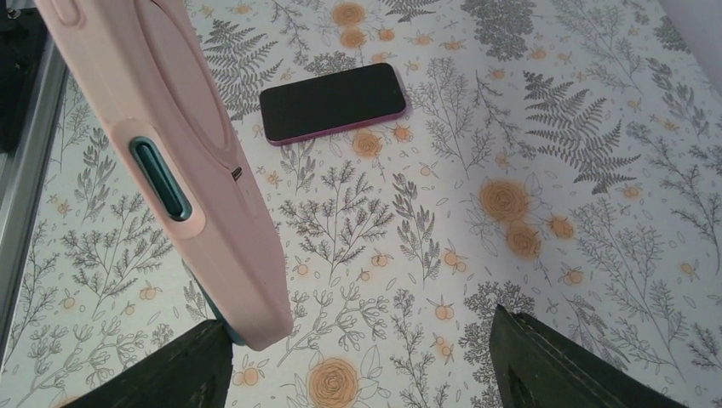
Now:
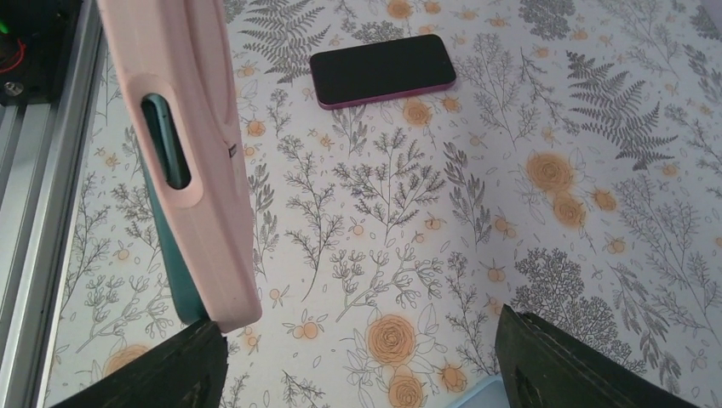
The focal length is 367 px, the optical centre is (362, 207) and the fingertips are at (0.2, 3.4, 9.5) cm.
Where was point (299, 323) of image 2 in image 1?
[239, 369]
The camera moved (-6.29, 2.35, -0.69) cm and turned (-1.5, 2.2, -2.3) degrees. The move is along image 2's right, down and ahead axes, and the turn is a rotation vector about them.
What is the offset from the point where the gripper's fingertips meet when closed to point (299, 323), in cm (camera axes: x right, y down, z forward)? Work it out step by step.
Same point in image 1: (239, 369)
Lens distortion: small
Without the rotation = (239, 369) rotated by (1.5, -2.2, 2.3) degrees = (218, 354)
Disparity in x = 218 - 299 = -81 px
Pixels from centre = 218 - 362 = -144 px
Depth = (focal length * move right - pixels from centre * move ahead) / disparity = (367 * (-6.29) - (-144) * (-0.69)) / (-81) = (-2308.43 - 99.36) / (-81) = -2407.79 / (-81) = 29.7 cm
Right of the camera = (x - centre x) * depth / focal length = (299 - 362) * 29.7 / 367 = -5.1 cm
Down from the camera = (y - centre y) * depth / focal length = (323 - 207) * 29.7 / 367 = 9.4 cm
Offset = (right, down, depth) - fingertips = (-5.1, 9.4, 29.7) - (0.2, 3.4, 9.5) = (-5.3, 6.0, 20.2) cm
Between the fingers? no
